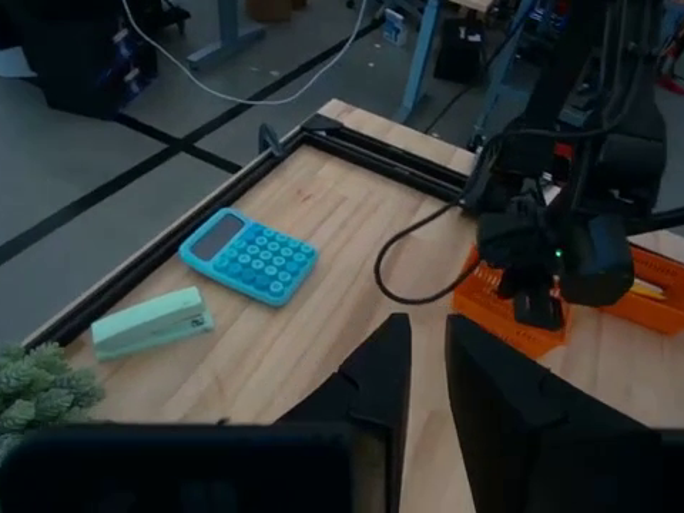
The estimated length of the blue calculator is 16.0 cm.
